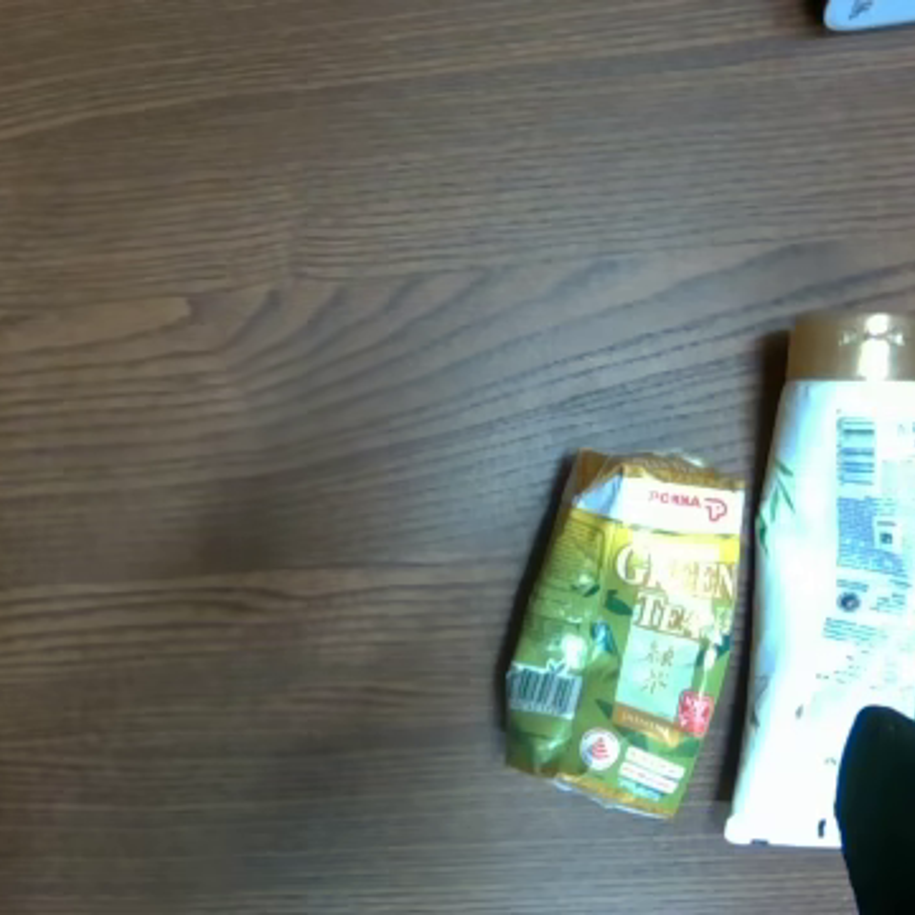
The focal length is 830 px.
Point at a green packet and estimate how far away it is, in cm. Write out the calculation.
Pixel: (618, 672)
Endpoints: (579, 790), (683, 458)
Apparent span = √((683 − 579)² + (790 − 458)²) = 348 px
Physical span ≈ 12.8 cm
Depth = focal length × physical span / apparent span = 830 × 12.8 / 348 = 30.5 cm
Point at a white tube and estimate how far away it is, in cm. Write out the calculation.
Pixel: (842, 519)
Endpoints: (813, 845), (867, 317)
Apparent span = √((867 − 813)² + (845 − 317)²) = 531 px
Physical span ≈ 20.4 cm
Depth = focal length × physical span / apparent span = 830 × 20.4 / 531 = 31.9 cm
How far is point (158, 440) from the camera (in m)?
0.363
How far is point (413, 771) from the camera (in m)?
0.350
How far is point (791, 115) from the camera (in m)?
0.355
